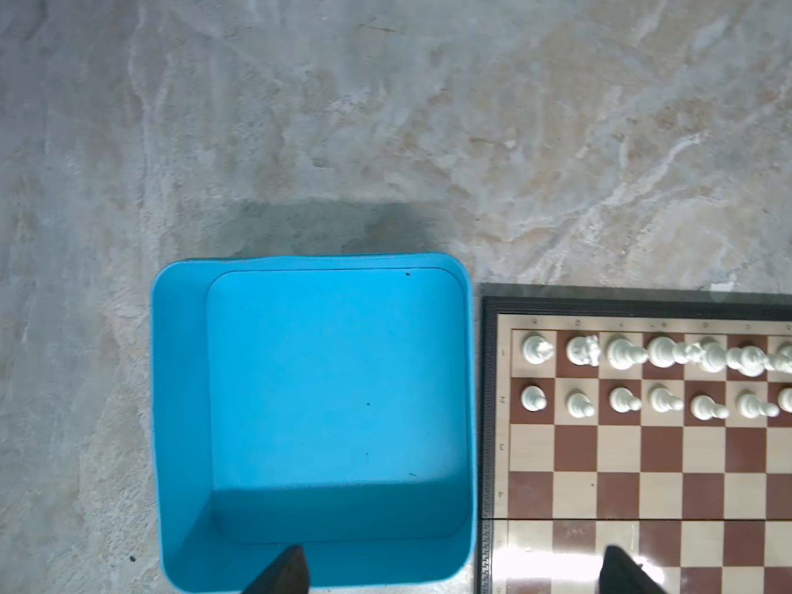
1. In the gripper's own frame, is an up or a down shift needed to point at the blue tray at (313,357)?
Down
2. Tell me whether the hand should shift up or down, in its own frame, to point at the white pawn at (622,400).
Down
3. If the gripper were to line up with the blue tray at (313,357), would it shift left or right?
Left
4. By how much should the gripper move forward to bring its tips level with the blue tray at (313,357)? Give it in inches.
7.2 in
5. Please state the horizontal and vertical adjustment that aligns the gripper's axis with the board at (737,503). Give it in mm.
206 mm right / 132 mm down
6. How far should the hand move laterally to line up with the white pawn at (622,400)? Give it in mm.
118 mm right
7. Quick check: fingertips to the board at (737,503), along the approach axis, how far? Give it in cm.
13.5 cm
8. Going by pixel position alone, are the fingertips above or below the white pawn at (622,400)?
Below
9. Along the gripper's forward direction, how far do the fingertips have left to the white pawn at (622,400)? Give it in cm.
15.6 cm
